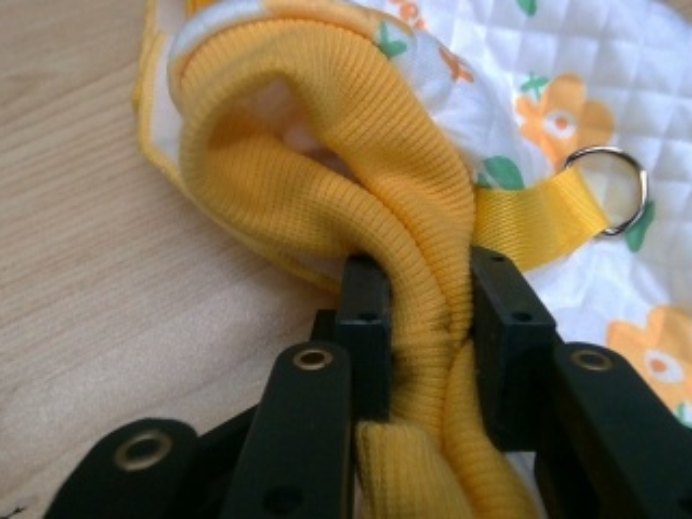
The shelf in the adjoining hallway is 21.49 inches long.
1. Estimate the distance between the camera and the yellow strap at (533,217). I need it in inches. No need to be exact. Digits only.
4
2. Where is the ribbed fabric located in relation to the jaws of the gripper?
The ribbed fabric is between the two jaws of the gripper.
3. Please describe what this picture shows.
The picture shows a black gripper around the yellow ribbed edge of a white quilted fabric item with a floral print and a metal ring on a short strap, resting on a surface with a wood-grain appearance.
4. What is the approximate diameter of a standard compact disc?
A standard compact disc is approximately 12 centimetres in diameter.
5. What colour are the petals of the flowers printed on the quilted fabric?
The petals of the printed flowers are orange.
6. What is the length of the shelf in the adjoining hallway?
The shelf in the adjoining hallway is 21.49 inches long.
